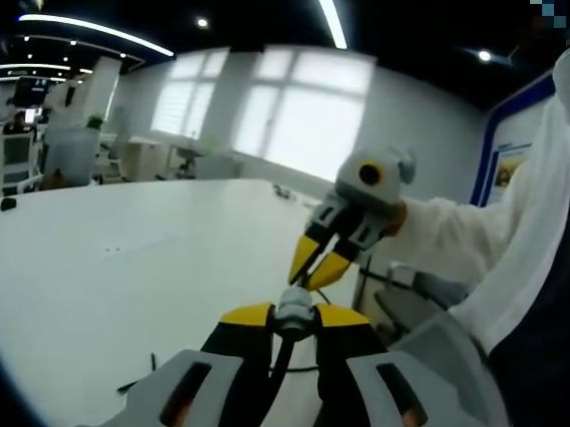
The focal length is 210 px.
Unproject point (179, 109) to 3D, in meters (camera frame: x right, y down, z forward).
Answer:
(-1.872, -1.807, 3.045)

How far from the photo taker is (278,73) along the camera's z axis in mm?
2407

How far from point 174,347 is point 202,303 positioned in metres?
0.138

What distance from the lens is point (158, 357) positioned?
23.9cm

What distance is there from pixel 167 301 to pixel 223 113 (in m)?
2.989

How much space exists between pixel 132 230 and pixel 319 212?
625mm

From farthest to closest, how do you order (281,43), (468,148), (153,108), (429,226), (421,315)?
1. (153,108)
2. (281,43)
3. (468,148)
4. (421,315)
5. (429,226)

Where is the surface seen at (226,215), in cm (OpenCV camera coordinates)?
(-27.2, 1.2, 95.2)

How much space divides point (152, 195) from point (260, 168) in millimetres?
1915

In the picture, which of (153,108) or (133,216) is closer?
(133,216)

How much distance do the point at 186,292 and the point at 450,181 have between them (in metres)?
2.695

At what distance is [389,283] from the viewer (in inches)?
50.28

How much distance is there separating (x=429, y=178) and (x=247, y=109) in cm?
251.2

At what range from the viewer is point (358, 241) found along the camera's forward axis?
207 mm

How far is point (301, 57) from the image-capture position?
225.9 centimetres

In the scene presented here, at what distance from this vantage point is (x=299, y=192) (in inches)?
101.37

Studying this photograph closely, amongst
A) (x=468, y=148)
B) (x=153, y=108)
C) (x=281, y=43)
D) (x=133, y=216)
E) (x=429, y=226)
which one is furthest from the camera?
(x=153, y=108)

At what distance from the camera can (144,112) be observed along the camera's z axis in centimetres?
337.4

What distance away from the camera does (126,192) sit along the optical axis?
2.634 feet

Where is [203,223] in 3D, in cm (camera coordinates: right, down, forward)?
(-32.3, 4.2, 79.2)

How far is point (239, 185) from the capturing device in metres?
1.675

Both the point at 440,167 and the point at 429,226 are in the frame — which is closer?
the point at 429,226

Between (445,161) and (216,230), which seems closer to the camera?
(216,230)
